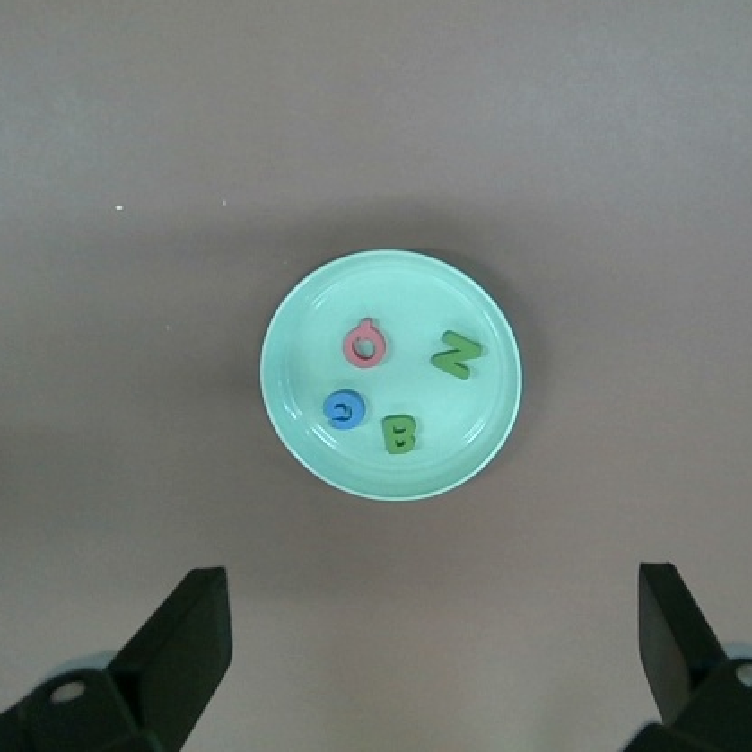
From the gripper's perspective, how far above or below its aim is the green plate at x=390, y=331? Tell me briefly.
Roughly 10 millimetres up.

What's the approach-axis offset to the green plate from the fingertips? Tell me briefly.
About 382 millimetres.

The green plate left of the gripper? Answer yes or no.
yes

